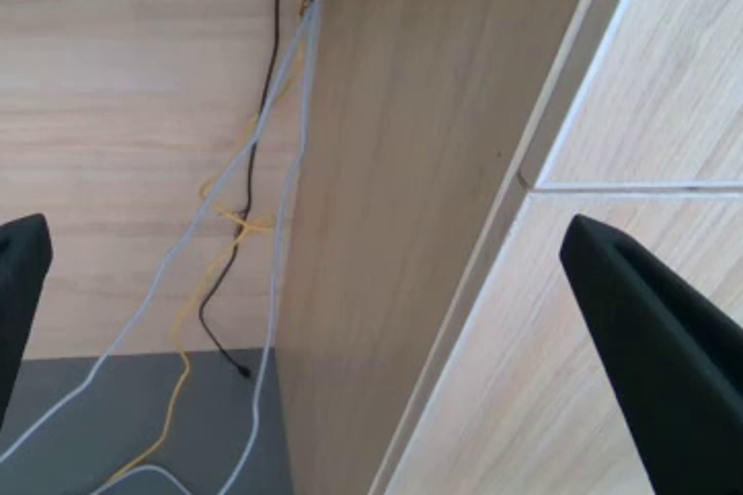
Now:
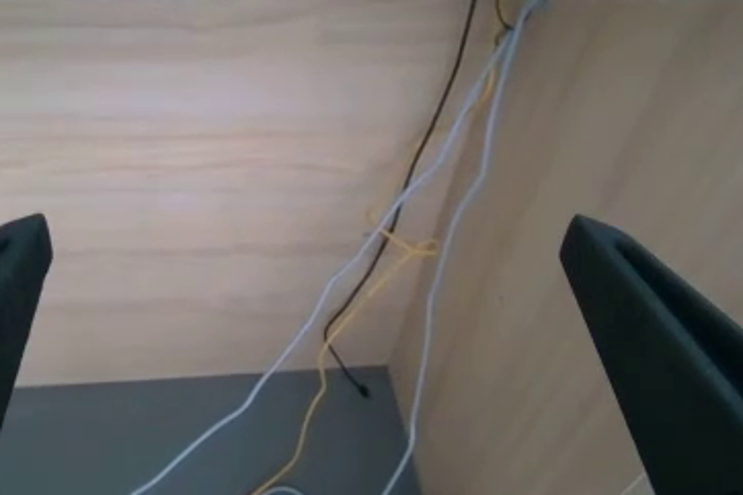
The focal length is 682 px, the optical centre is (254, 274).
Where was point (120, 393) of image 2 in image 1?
out of view
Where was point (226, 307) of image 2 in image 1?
[95, 285]
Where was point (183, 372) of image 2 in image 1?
[66, 351]
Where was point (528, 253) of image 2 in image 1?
[335, 228]
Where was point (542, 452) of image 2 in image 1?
[344, 428]
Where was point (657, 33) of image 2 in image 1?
out of view
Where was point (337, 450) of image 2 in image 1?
[210, 431]
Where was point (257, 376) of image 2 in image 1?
[140, 357]
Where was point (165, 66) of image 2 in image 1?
out of view
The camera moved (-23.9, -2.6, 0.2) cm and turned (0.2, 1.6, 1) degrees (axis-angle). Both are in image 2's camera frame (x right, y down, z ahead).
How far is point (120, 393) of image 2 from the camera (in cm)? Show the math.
Same point in image 1: out of view, so can't triangulate
Depth ≈ 116.3 cm
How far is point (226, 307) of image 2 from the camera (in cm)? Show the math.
Same point in image 1: (95, 285)
Lens distortion: small
With the camera's turn undone = (95, 285) rotated by (-0.2, -1.6, -1) degrees = (75, 290)
Shift in x = 75 - 226 = -151 px
Pixels from centre = 75 - 254 = -179 px
Depth = (focal length · move right - pixels from centre · move ahead) / shift = (682 · (-23.9) - (-179) · 0.2) / (-151) = (-16299.8 - (-35.8)) / (-151) = -16264 / (-151) = 107.7 cm
